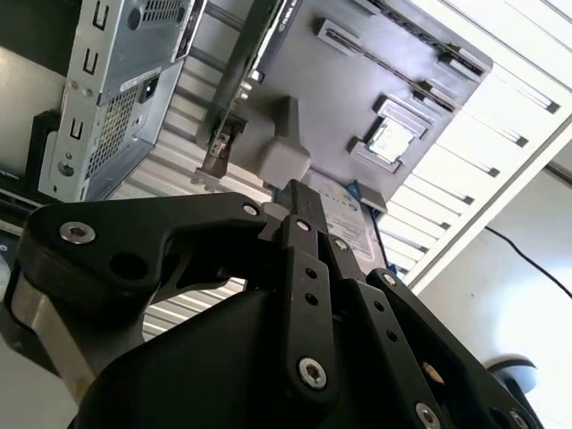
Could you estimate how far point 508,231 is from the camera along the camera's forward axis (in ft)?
4.552

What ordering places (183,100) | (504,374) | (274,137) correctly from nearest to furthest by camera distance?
(274,137), (183,100), (504,374)

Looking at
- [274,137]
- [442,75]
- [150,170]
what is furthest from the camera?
[150,170]

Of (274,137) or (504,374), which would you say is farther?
(504,374)

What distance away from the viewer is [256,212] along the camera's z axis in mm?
120

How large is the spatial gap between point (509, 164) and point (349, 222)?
0.665ft

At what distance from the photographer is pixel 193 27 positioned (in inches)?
11.80

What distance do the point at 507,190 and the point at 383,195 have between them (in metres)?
0.141

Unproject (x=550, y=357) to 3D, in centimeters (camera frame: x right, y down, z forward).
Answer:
(138.3, 75.0, 182.0)

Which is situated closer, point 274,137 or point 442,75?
point 274,137

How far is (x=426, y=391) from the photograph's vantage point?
7.0 cm

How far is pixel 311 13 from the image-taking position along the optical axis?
0.299 m

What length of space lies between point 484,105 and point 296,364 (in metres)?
0.367

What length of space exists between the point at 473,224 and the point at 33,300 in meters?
0.444

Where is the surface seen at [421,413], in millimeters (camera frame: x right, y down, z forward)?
(25, 36, 63)

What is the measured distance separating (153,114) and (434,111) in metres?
0.273

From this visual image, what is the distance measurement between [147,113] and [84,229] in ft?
0.991

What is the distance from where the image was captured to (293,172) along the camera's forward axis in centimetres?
22.8

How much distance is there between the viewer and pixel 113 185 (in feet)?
0.923

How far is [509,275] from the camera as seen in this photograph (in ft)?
4.990

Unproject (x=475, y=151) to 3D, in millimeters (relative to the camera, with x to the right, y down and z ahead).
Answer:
(200, -66, 370)

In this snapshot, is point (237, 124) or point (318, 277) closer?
point (318, 277)

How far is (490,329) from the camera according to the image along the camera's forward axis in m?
1.695
